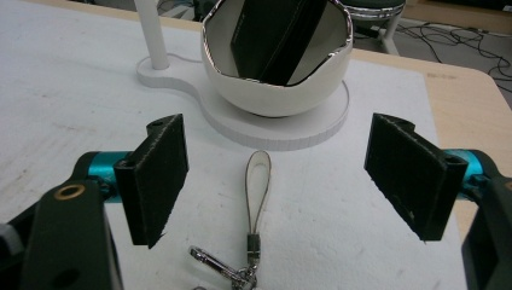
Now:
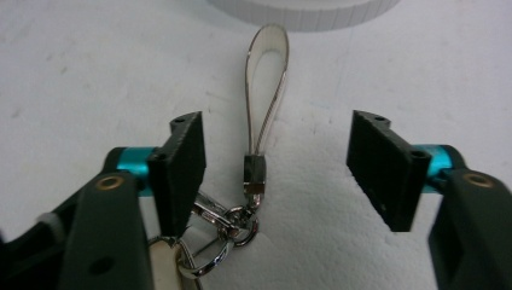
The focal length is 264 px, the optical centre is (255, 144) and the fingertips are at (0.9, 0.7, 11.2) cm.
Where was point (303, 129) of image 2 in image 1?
[282, 217]
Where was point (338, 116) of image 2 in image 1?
[304, 207]
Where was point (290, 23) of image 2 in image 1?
[271, 147]
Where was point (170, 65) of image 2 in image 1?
[194, 175]
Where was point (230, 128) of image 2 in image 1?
[235, 217]
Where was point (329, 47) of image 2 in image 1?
[296, 161]
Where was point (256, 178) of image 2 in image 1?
[254, 248]
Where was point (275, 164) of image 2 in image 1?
[266, 241]
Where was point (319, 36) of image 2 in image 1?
[290, 154]
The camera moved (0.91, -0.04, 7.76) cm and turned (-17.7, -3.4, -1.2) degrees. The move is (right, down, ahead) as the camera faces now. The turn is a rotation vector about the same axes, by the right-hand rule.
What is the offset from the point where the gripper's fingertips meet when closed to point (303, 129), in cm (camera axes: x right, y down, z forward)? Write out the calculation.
Same point in image 1: (282, 217)
Lens distortion: small
Corrected for the turn = (282, 217) rotated by (17.7, 3.4, 1.2) degrees = (296, 135)
Disparity in x = 296 - 303 = -7 px, too small to triangulate
Depth by eye ≈ 13.0 cm
Right of the camera = (x - centre x) * depth / focal length = (303 - 255) * 13.0 / 264 = 2.4 cm
Down from the camera = (y - centre y) * depth / focal length = (129 - 144) * 13.0 / 264 = -0.7 cm
From the fingertips = (right, down, depth) - fingertips = (2.4, -0.7, 13.0) - (0.9, 0.7, 11.2) = (1.5, -1.4, 1.8) cm
Between the fingers? no
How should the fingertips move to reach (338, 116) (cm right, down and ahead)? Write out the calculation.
Same point in image 1: (304, 207)
Lens distortion: small
Corrected for the turn = (304, 207) rotated by (17.7, 3.4, 1.2) degrees = (319, 126)
Disparity in x = 319 - 338 = -19 px
Pixels from centre = 319 - 255 = 64 px
Depth = (focal length * move right - pixels from centre * move ahead) / disparity = (264 * 0.91 - 64 * 7.76) / (-19) = (240.24 - 496.64) / (-19) = -256.4 / (-19) = 13.5 cm
Right of the camera = (x - centre x) * depth / focal length = (338 - 255) * 13.5 / 264 = 4.2 cm
Down from the camera = (y - centre y) * depth / focal length = (116 - 144) * 13.5 / 264 = -1.4 cm
From the fingertips = (right, down, depth) - fingertips = (4.2, -1.4, 13.5) - (0.9, 0.7, 11.2) = (3.3, -2.1, 2.3) cm
Between the fingers? no
